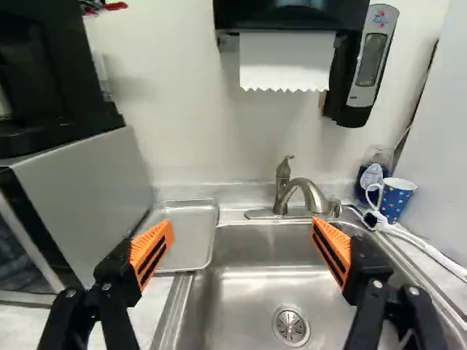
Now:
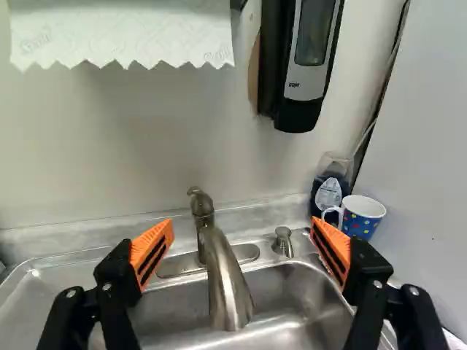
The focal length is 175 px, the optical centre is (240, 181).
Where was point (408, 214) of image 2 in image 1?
[432, 188]
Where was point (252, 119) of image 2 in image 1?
[318, 119]
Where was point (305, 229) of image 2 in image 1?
[349, 205]
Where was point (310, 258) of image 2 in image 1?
[352, 221]
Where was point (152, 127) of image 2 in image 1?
[255, 122]
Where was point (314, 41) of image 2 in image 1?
[368, 72]
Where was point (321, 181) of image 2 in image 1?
[366, 166]
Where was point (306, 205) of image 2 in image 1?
[352, 187]
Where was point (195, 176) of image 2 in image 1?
[273, 156]
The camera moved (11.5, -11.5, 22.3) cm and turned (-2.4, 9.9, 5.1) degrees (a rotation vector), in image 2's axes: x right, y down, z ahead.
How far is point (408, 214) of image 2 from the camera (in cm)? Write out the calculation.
Same point in image 1: (432, 188)
Lens distortion: too large to triangulate
Estimated depth ~ 35.3 cm
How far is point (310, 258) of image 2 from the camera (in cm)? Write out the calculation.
Same point in image 1: (352, 221)
Lens distortion: small
With the camera's turn undone = (352, 221) rotated by (2.4, -9.9, -5.1) degrees = (315, 202)
Disparity in y = 202 - 258 = -56 px
Pixels from centre = 202 - 181 = 21 px
Depth = (focal length * move down - pixels from centre * move ahead) / disparity = (175 * (-11.5) - 21 * 22.3) / (-56) = (-2012.5 - 468.3) / (-56) = -2480.8 / (-56) = 44.3 cm
